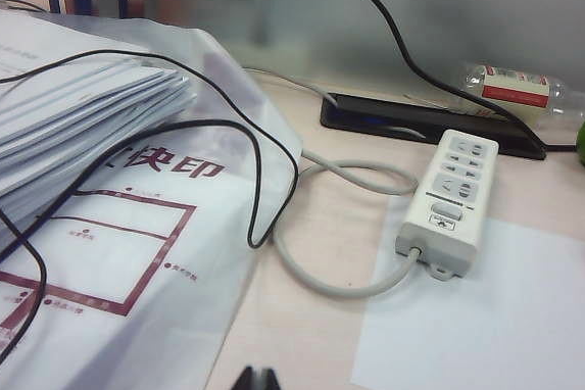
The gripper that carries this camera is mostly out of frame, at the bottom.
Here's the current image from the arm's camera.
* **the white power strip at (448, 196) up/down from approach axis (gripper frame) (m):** down 0.105
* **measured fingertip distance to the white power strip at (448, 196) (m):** 0.305
